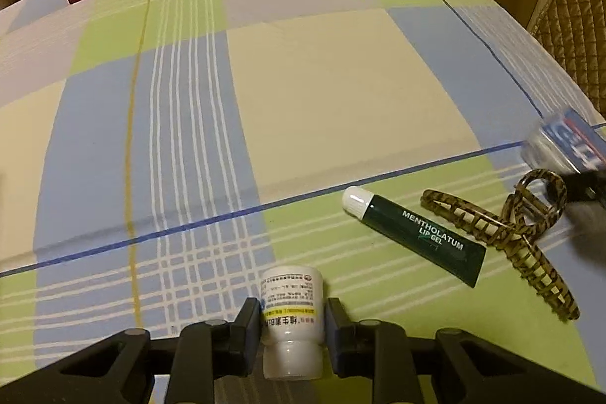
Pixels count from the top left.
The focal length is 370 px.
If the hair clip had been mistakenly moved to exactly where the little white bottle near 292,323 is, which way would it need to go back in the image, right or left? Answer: Right.
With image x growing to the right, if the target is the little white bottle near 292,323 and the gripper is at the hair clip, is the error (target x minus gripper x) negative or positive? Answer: Negative.
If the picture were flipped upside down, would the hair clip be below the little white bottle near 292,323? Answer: Yes.
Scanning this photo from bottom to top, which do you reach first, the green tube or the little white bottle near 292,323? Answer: The little white bottle.
